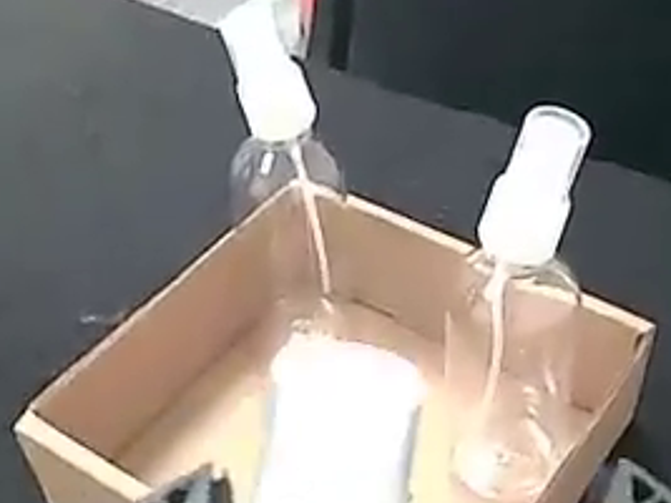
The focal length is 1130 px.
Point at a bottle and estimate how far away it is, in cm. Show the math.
Position in the image: (513, 315)
Endpoints: (454, 299), (580, 307)
Size in pixels = √((580 - 454)² + (307 - 299)²) = 126 px
True size ≈ 3.7 cm
Depth = focal length × true size / size in pixels = 1130 × 3.7 / 126 = 33.2 cm
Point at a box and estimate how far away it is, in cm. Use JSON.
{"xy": [162, 401], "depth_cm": 40.9}
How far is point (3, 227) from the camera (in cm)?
49.6
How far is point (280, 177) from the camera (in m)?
0.386
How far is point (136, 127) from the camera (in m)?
0.536
